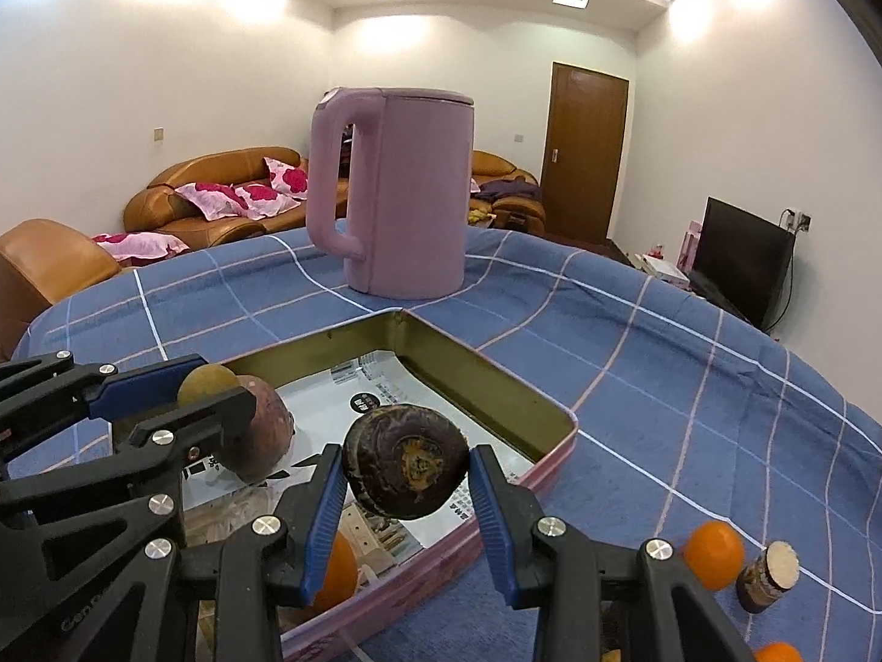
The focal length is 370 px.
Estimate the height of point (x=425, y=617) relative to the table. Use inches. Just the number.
0
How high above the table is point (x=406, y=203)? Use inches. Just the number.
4
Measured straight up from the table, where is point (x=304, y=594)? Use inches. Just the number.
3
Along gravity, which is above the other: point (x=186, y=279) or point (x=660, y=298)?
point (x=660, y=298)
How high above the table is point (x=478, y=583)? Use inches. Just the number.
0
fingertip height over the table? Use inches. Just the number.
2
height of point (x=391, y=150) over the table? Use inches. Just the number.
6
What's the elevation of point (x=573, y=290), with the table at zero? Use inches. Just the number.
1
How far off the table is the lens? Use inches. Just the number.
6
